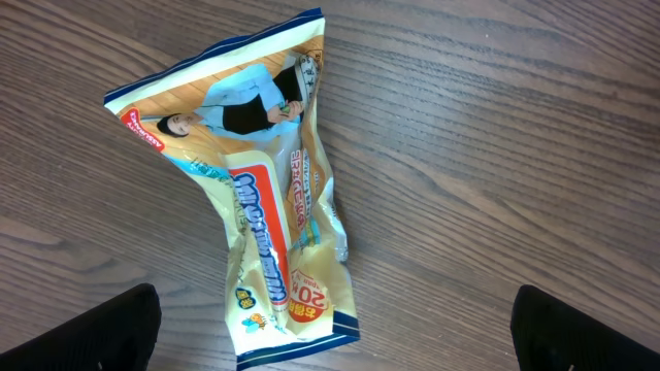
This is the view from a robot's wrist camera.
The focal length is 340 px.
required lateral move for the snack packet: left
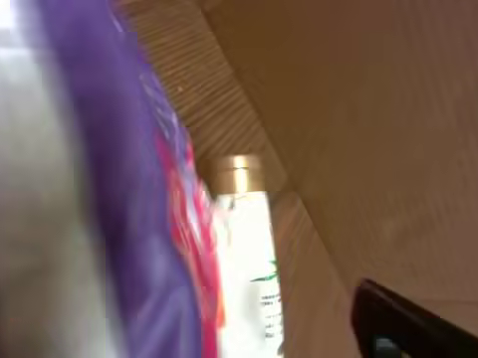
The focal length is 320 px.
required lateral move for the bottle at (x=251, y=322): right
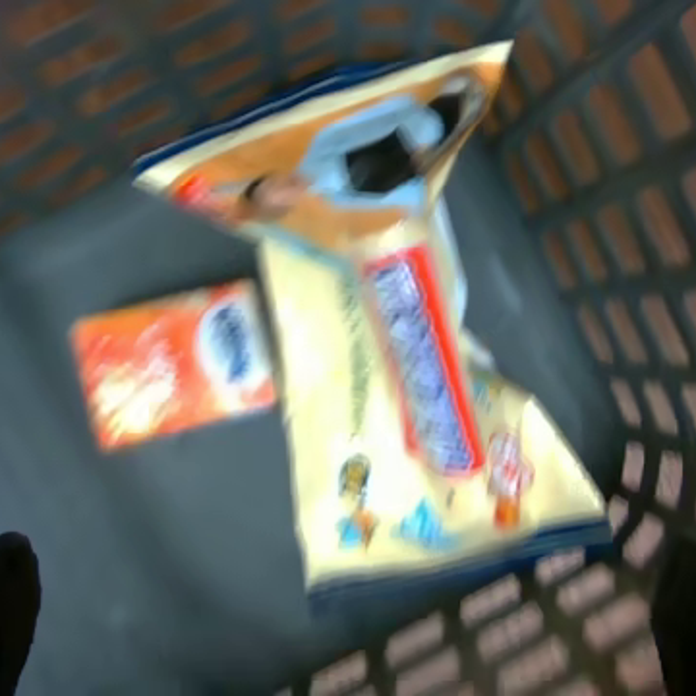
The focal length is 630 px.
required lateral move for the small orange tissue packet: left
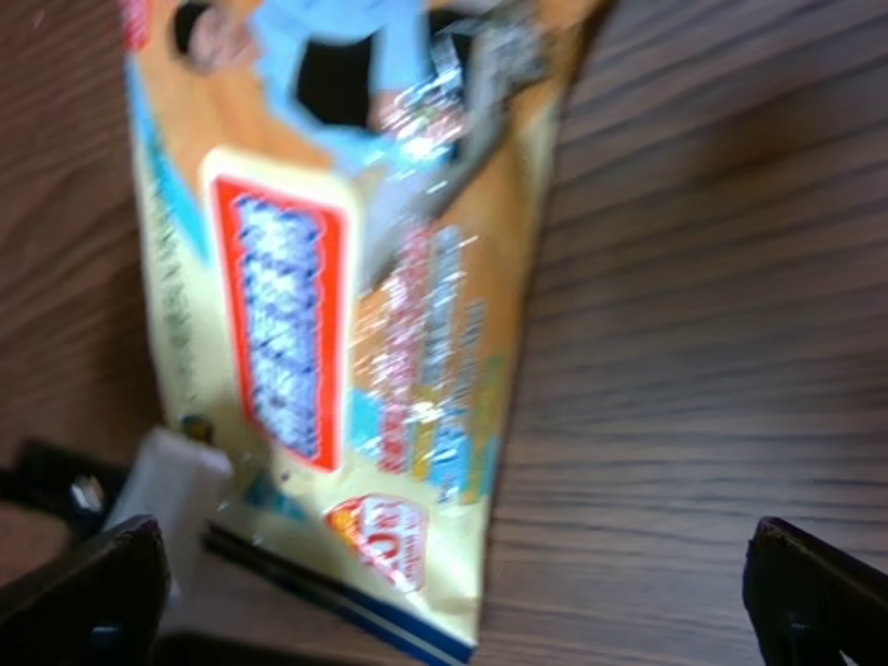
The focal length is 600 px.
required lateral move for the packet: left
